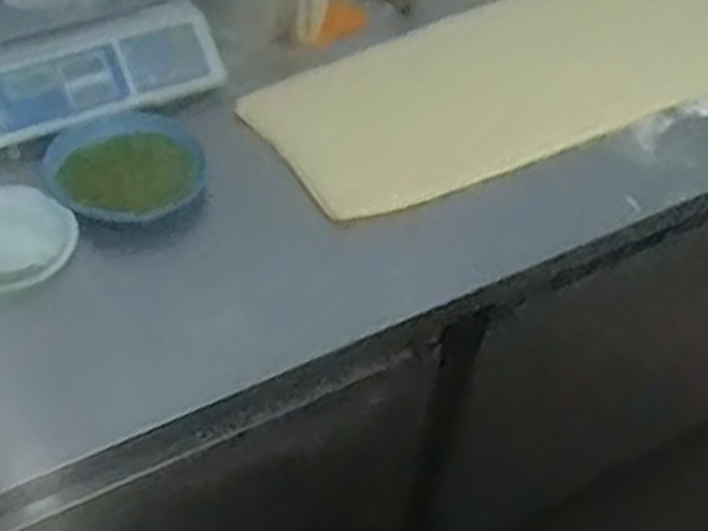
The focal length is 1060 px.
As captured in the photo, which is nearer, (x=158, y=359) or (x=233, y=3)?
(x=158, y=359)

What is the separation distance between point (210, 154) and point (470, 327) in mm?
380

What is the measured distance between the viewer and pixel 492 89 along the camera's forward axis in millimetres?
1479

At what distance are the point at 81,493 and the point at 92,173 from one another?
39.2 cm

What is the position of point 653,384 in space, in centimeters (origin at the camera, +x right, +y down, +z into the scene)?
(46.5, 18.6, 171.7)

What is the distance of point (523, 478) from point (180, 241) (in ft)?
2.581

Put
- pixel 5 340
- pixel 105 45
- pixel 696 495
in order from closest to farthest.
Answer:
pixel 5 340, pixel 105 45, pixel 696 495

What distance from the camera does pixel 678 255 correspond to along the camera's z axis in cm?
153.5

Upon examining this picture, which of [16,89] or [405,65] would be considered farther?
[405,65]

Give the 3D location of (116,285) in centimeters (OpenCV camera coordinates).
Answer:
(-26.8, 2.3, 117.5)

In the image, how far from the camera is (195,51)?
134.3cm

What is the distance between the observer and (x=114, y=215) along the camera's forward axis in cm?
120.7

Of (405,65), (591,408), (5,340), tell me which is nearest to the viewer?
(5,340)

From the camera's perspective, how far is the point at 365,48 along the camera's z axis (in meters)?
1.481

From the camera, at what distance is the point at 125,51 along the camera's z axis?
1.332m

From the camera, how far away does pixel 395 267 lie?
119.0 centimetres

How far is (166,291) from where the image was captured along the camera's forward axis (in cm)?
117.6

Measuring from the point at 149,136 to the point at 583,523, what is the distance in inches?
49.07

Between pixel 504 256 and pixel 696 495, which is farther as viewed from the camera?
pixel 696 495

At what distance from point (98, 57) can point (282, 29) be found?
0.262 m

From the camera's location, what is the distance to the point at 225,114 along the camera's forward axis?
1371mm

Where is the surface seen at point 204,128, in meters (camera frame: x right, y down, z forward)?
(-0.193, -0.177, 1.355)

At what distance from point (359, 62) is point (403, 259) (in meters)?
0.388
